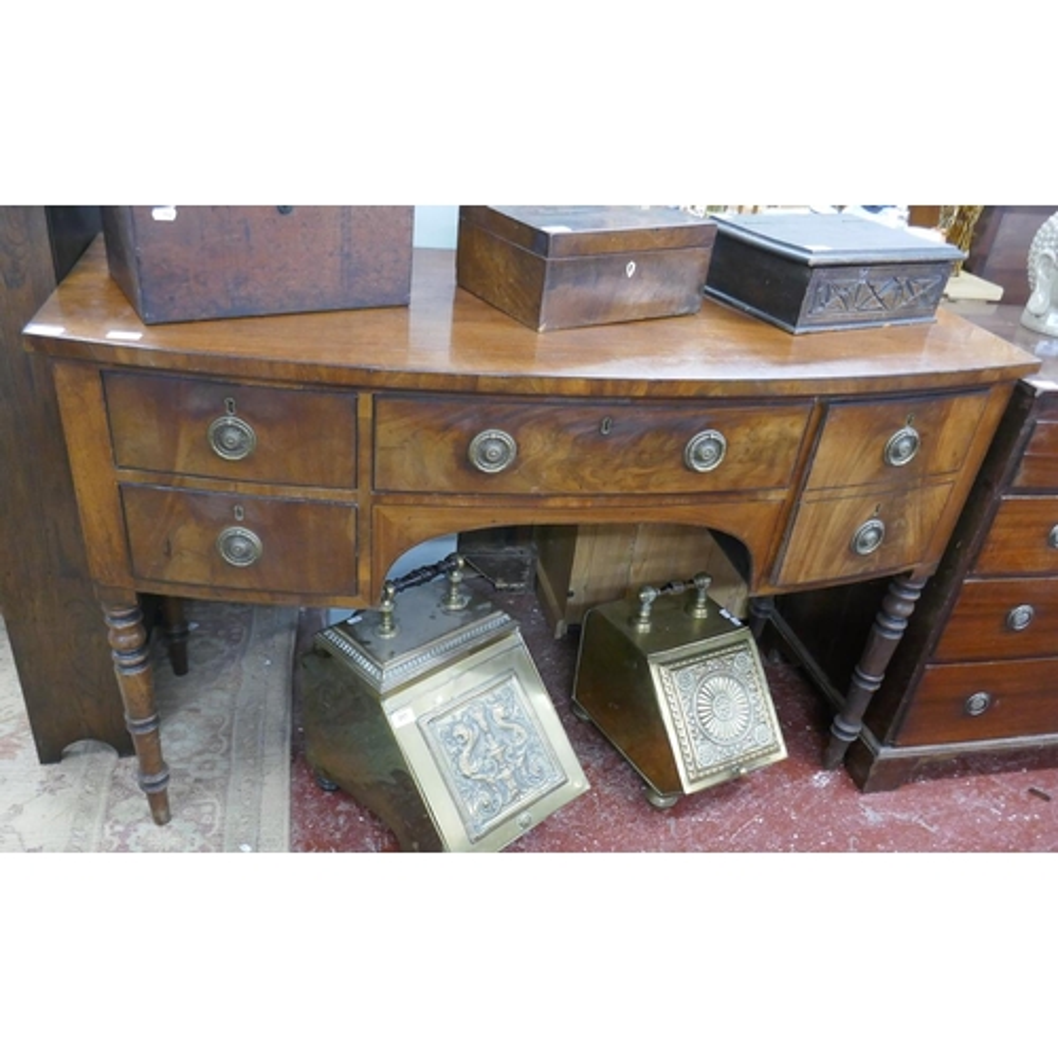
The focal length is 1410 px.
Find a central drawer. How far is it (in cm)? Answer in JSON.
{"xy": [582, 447], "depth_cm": 207.6}
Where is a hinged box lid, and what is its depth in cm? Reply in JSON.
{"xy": [834, 240], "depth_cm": 226.3}
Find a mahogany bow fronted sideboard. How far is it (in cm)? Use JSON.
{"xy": [500, 447], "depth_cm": 205.1}
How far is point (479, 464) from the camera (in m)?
2.05
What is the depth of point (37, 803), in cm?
250.4
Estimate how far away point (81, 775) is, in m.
2.57
